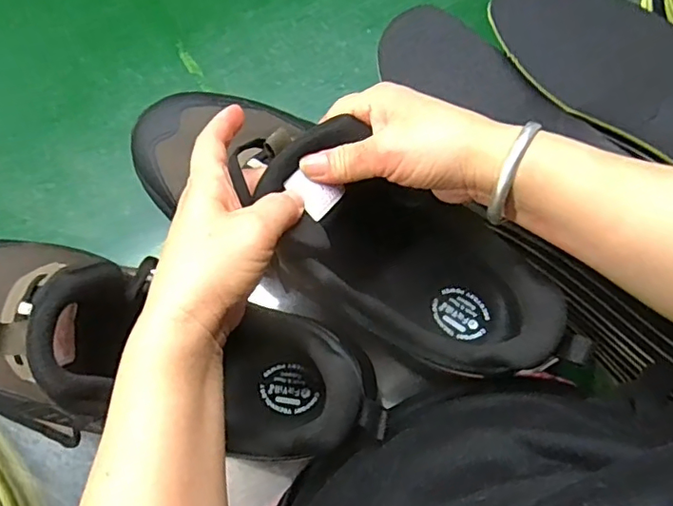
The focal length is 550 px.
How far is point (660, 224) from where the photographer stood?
248mm

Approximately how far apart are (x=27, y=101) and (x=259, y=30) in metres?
0.23

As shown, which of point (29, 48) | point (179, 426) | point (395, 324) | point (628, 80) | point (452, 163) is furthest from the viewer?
point (29, 48)

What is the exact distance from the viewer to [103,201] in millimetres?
492

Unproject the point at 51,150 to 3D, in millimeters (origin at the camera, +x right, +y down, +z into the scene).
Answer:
(-258, -93, 503)

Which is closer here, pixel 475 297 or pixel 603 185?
pixel 603 185

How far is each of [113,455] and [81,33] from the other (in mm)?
437

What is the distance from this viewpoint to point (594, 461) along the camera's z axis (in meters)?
0.26

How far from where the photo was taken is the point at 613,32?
40.5 centimetres

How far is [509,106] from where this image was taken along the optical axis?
42.5 centimetres

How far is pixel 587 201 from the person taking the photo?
26.3 centimetres

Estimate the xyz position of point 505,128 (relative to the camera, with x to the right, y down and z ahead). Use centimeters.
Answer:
(8.7, -6.4, 28.5)

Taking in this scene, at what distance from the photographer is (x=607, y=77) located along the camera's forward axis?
391mm

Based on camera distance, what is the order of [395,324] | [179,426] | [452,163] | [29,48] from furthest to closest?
[29,48], [395,324], [452,163], [179,426]

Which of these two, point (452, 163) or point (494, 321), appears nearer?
point (452, 163)

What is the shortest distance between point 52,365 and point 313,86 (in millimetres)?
348

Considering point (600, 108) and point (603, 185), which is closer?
point (603, 185)

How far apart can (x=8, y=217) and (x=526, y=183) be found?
448mm

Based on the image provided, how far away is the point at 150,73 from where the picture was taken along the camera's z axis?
51.5 centimetres

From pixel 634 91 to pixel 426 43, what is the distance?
0.16 m

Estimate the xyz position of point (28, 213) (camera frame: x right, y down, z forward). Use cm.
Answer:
(-27.6, -3.5, 49.8)

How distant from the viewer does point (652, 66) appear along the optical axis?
0.39 m

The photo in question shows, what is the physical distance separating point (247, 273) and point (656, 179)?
193 millimetres
